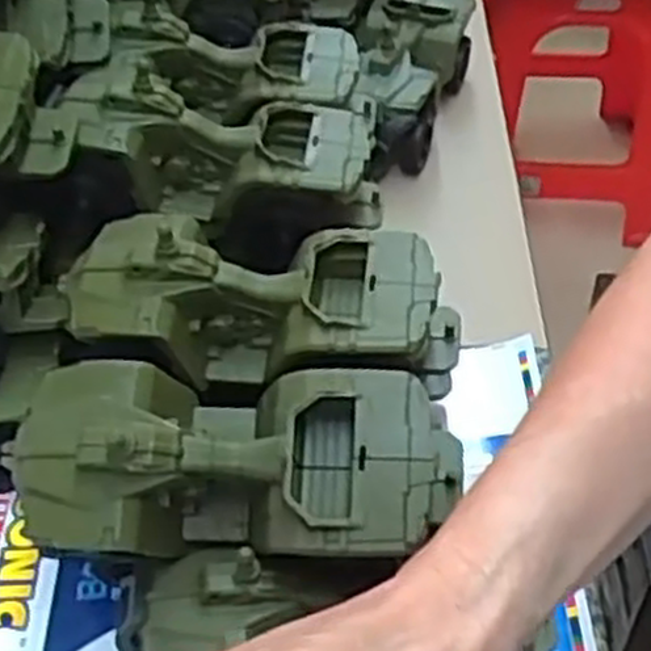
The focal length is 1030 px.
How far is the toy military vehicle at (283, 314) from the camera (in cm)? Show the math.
Edges: (60, 291), (460, 322)
Physical size ≈ 19.5 cm
Size in the image = √((460 − 60)² + (322 − 291)²) = 401 px
Distance from the camera = focal length × physical size ÷ size in the image = 1030 × 19.5 ÷ 401 = 50.1 cm
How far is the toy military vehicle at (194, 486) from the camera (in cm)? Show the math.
Edges: (9, 455), (460, 469)
Physical size ≈ 19.6 cm
Size in the image = √((460 − 9)² + (469 − 455)²) = 451 px
Distance from the camera = focal length × physical size ÷ size in the image = 1030 × 19.6 ÷ 451 = 44.8 cm
